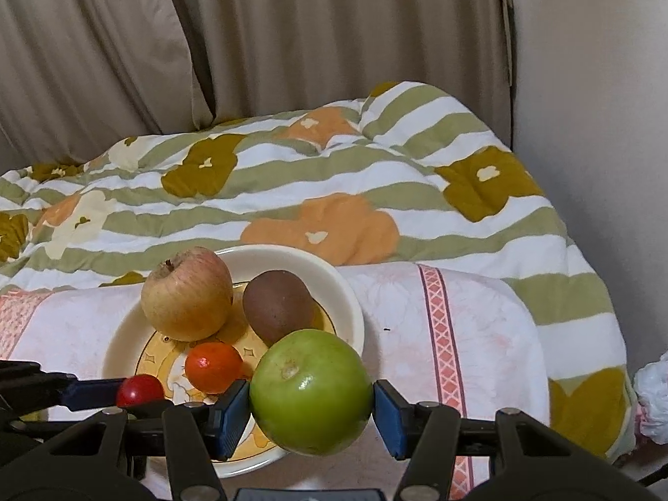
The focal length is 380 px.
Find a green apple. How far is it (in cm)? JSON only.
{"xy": [309, 387], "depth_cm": 12.3}
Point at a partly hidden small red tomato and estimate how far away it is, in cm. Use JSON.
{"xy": [140, 389], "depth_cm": 20.5}
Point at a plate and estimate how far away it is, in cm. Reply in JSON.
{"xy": [137, 350], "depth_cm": 29.1}
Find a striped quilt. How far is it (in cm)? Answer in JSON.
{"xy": [396, 174], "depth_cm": 69.9}
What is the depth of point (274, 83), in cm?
115.2
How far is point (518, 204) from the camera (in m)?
0.562
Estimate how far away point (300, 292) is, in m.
0.268
